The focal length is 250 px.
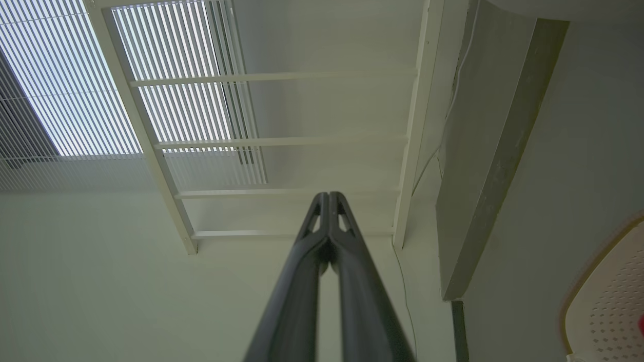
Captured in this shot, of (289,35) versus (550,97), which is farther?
(289,35)

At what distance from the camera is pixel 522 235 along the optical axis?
0.64 metres

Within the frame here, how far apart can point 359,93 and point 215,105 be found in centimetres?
51.3

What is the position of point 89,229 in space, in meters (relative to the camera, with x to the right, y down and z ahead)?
(-1.045, 0.219, 1.086)

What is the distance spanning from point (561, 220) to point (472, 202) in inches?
9.32

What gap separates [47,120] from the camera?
1.04 m

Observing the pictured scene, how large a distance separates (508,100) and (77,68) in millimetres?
1462

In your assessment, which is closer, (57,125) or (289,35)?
(289,35)

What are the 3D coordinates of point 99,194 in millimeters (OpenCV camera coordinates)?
(-1032, 61, 1128)

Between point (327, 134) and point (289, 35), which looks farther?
point (327, 134)

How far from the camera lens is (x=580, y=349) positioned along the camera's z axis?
0.35 meters

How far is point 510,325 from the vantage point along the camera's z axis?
68.7 cm

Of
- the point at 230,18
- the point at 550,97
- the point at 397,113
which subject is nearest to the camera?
the point at 550,97

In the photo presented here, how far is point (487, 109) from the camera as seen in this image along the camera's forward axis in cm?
66.4

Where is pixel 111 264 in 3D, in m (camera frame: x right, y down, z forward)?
(-0.903, 0.358, 1.041)

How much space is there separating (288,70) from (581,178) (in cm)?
85.6

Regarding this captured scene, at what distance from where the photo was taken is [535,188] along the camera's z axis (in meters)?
0.59

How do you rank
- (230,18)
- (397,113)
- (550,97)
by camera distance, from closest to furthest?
1. (550,97)
2. (230,18)
3. (397,113)

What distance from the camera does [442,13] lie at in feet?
1.93

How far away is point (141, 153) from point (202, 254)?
0.55m

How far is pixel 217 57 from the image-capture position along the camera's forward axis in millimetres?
775

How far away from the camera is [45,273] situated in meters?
1.03

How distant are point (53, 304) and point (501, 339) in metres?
1.70
